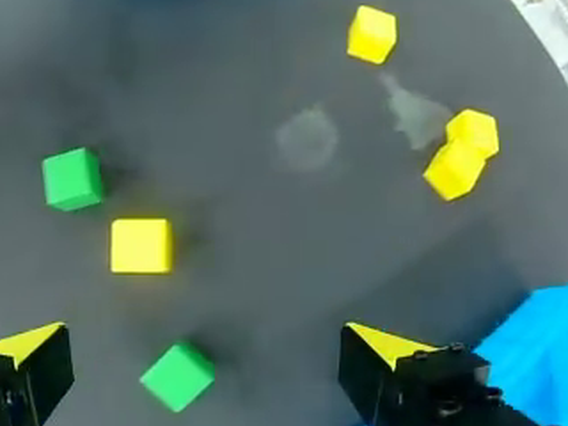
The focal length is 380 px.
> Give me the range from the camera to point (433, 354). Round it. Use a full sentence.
The range from the camera to point (433, 354) is 8 centimeters.
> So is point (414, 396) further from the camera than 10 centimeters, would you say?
no
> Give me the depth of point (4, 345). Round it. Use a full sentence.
The depth of point (4, 345) is 7 centimeters.
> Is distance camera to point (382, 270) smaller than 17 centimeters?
no
